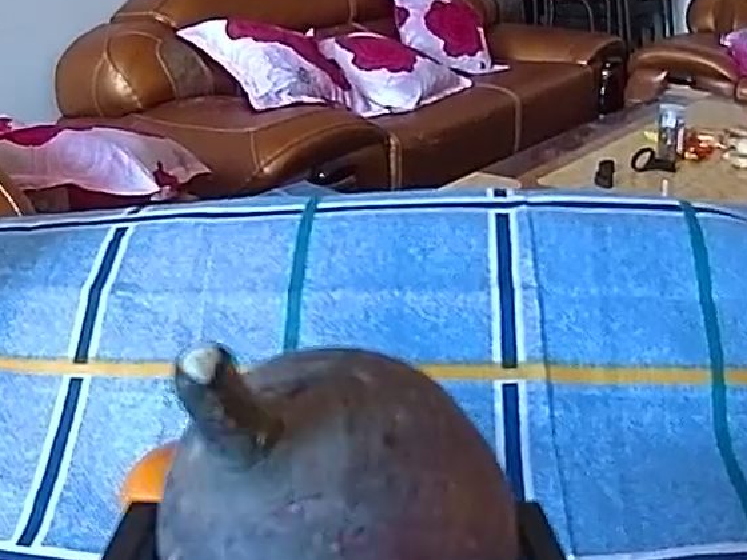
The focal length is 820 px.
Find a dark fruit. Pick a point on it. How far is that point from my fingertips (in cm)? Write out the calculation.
Where the fingertips would meet: at (330, 528), depth ~ 13.1 cm
Dark fruit: at (338, 520), depth ~ 8.8 cm
Ahead = object depth - fingertip depth = 8.8 - 13.1 = -4.3 cm
Right of the fingertips ~ 0.1 cm
Down from the fingertips ~ -1.2 cm
Distance = sqrt(ahead**2 + right**2 + down**2) = sqrt((-4.3)**2 + 0.1**2 + (-1.2)**2) = 4.5 cm
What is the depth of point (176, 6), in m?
2.355
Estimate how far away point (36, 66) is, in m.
2.271
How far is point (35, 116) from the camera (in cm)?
230.7
